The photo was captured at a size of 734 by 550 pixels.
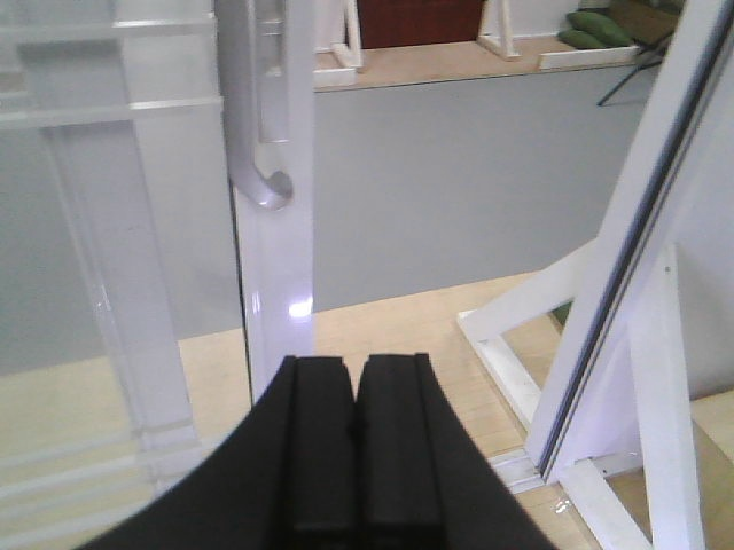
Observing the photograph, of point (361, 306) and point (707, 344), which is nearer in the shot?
point (707, 344)

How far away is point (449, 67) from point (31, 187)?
114.48 inches

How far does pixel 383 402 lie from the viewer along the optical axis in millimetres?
95

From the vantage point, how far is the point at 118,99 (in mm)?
477

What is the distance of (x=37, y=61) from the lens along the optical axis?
0.440 m

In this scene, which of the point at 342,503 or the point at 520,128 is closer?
the point at 342,503

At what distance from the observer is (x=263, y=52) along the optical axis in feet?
1.549

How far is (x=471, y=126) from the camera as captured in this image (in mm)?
2567

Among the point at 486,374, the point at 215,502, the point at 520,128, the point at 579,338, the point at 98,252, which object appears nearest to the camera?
the point at 215,502

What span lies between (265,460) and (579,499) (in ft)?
3.838

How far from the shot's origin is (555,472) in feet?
3.641

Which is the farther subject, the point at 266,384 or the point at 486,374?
the point at 486,374

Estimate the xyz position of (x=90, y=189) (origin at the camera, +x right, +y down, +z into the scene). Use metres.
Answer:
(-0.240, -0.057, 0.511)

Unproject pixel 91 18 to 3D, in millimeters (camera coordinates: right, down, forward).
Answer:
(-204, -180, 436)

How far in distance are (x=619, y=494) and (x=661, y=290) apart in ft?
1.706

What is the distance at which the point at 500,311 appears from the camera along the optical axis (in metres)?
1.293

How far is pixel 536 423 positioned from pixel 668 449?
0.976 feet

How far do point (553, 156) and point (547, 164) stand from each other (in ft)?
0.278

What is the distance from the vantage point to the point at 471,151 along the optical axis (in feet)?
7.790

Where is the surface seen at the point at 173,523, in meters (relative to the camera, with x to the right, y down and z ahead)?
(-0.021, 0.032, 0.066)

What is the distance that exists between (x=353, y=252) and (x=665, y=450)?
1.077m

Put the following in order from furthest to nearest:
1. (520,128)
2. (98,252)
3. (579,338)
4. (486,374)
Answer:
(520,128) > (486,374) > (579,338) > (98,252)

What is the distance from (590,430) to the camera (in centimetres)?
106.2
